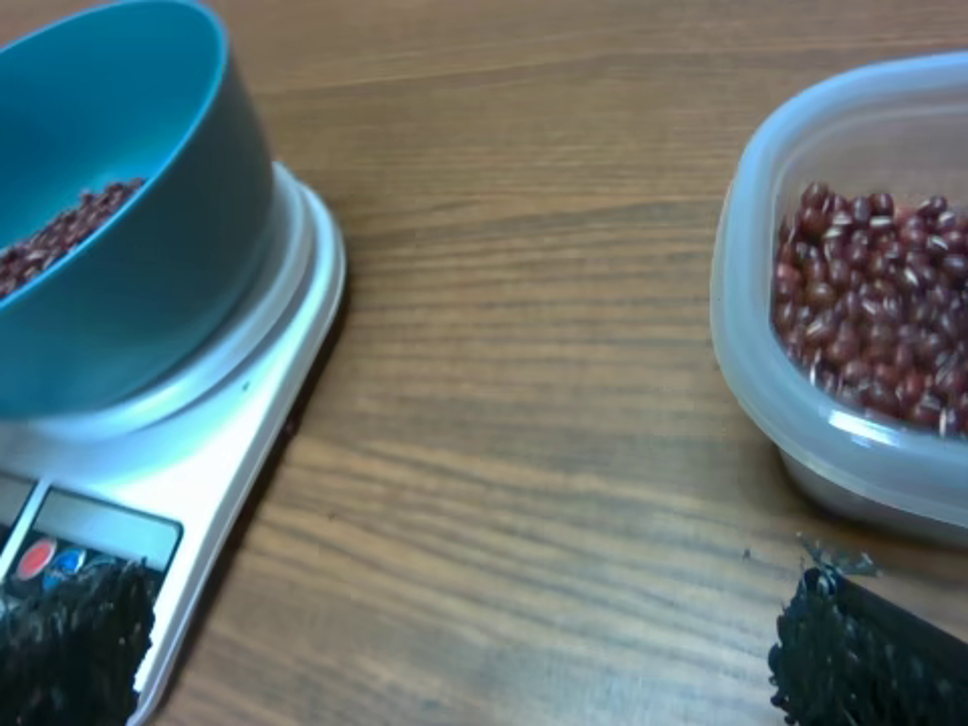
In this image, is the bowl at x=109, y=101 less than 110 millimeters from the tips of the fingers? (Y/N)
N.

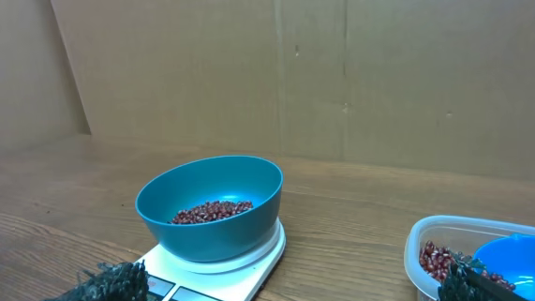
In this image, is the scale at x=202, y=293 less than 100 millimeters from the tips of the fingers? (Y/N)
N.

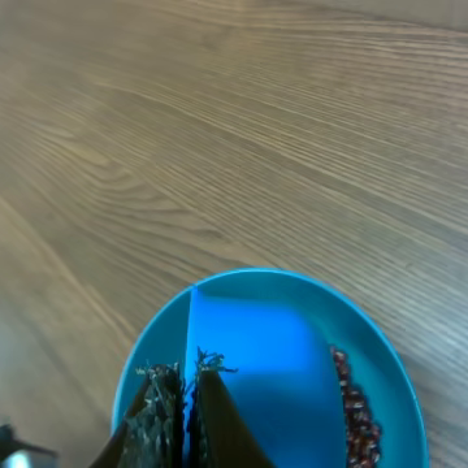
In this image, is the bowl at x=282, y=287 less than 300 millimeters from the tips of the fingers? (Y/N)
Y.

